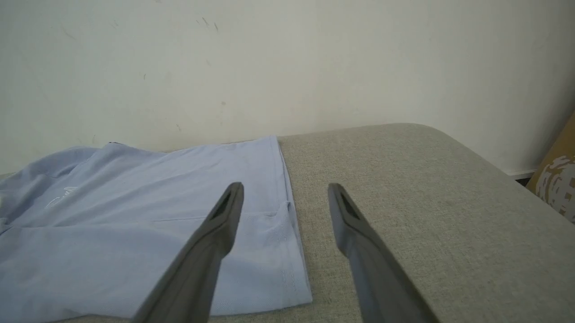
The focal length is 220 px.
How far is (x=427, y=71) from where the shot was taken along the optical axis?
1.635ft

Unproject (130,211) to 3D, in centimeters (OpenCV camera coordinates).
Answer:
(-19.1, 6.3, 26.8)

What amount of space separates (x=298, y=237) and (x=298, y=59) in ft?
1.274

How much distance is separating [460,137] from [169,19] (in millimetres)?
761

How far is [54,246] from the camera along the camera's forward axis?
23.5cm

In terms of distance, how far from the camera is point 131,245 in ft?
0.743

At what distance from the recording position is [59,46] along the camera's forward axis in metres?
0.426

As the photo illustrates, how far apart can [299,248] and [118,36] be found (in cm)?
52.7

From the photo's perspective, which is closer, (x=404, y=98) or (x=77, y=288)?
(x=77, y=288)

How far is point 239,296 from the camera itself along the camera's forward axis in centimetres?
17.9

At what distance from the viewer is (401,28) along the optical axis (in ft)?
1.467

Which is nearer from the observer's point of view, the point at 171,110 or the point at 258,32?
the point at 258,32

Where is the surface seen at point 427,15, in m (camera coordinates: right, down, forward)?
(0.286, -0.295, 0.434)

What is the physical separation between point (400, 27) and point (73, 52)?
67.7cm

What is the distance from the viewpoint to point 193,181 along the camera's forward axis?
0.310 m

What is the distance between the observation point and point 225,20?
0.424 meters

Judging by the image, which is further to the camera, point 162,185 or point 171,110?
point 171,110

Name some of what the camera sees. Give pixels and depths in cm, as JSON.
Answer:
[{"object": "garment", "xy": [135, 216], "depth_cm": 26.3}, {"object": "pale wall", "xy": [287, 67], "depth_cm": 48.1}]
